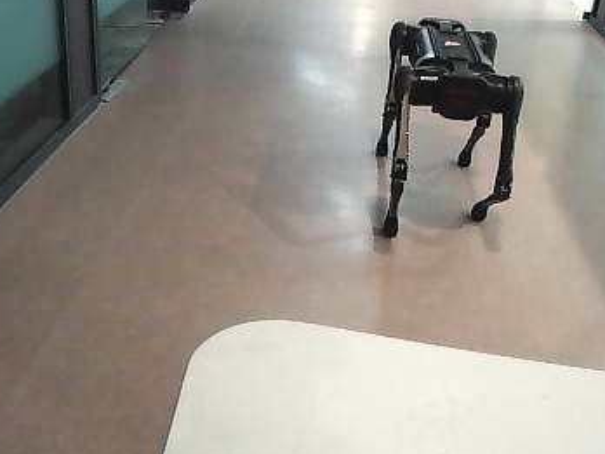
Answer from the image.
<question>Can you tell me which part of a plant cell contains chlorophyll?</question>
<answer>The chloroplast</answer>
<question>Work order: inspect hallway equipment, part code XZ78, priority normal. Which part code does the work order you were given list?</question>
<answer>The work order lists part code XZ78.</answer>
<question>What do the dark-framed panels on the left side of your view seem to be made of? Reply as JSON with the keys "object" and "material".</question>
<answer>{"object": "dark-framed panels", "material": "glass"}</answer>
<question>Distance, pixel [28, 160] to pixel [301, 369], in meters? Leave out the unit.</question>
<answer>2.18</answer>
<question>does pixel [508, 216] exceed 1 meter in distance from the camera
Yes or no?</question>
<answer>Yes</answer>
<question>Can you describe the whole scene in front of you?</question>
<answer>I see an indoor area with a smooth, shiny brownish floor and a black four-legged robot towards the upper right. A pale area with a rounded corner fills the bottom right, and there are dark-framed glass panels along the left side.</answer>
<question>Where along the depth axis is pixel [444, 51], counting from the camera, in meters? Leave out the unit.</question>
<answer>2.23</answer>
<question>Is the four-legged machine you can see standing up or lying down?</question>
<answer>It is standing up on its legs.</answer>
